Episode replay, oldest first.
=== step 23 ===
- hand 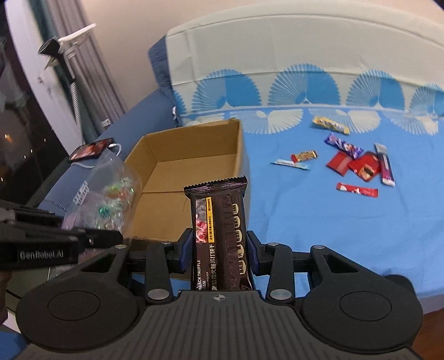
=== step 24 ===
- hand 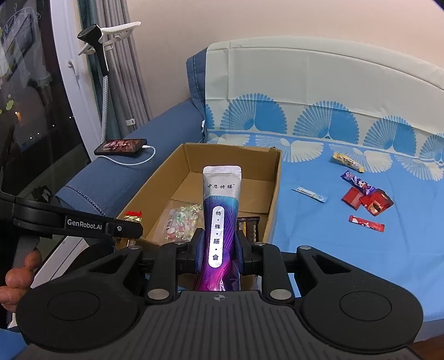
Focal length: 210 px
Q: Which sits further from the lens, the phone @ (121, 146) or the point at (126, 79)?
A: The point at (126, 79)
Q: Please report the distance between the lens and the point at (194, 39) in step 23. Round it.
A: About 0.64 meters
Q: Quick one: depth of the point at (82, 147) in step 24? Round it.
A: About 1.08 meters
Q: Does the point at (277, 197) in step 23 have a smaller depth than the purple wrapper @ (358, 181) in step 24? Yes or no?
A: Yes
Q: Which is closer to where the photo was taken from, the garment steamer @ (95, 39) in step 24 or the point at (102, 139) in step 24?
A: The garment steamer @ (95, 39) in step 24
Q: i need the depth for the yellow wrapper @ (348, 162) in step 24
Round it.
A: About 0.60 meters
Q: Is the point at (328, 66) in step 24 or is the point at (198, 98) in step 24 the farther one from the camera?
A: The point at (198, 98) in step 24
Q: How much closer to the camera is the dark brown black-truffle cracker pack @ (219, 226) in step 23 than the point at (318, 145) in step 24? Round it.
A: 0.59 meters
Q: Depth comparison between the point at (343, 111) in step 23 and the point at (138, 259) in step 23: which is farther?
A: The point at (343, 111) in step 23
